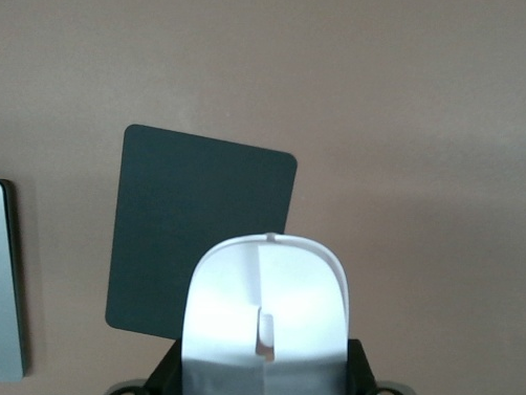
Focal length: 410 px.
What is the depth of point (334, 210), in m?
0.388
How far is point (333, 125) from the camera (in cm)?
37.3
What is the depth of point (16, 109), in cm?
37.3
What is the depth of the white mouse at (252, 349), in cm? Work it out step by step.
Physical size ≈ 5.4 cm
Opposite edges: (182, 349), (346, 349)
Size in pixels = 346 - 182 = 164 px
Distance = focal length × physical size / size in pixels = 410 × 5.4 / 164 = 13.5 cm
